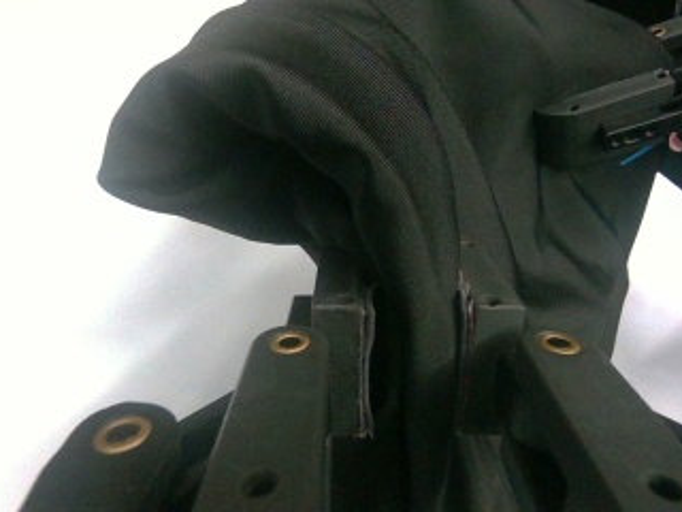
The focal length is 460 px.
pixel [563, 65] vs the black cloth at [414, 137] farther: Pixel [563, 65]
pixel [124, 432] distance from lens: 6.1 centimetres
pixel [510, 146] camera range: 15.7 centimetres
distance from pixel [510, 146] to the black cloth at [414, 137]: 9.1 centimetres
